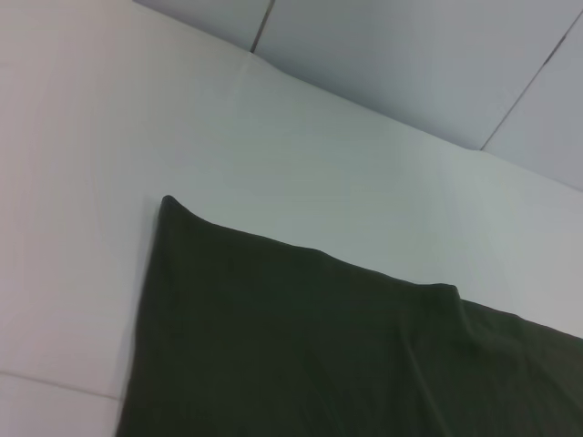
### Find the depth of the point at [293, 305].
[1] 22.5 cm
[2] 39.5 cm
[2] 39.5 cm

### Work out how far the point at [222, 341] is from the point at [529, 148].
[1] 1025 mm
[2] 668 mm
[2] 668 mm

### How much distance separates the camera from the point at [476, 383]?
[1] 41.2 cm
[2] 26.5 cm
[1] 41.2 cm

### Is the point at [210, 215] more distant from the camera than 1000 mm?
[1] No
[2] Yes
[1] No

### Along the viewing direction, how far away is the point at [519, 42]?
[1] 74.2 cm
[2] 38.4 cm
[1] 74.2 cm

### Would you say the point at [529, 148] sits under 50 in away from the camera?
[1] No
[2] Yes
[2] Yes

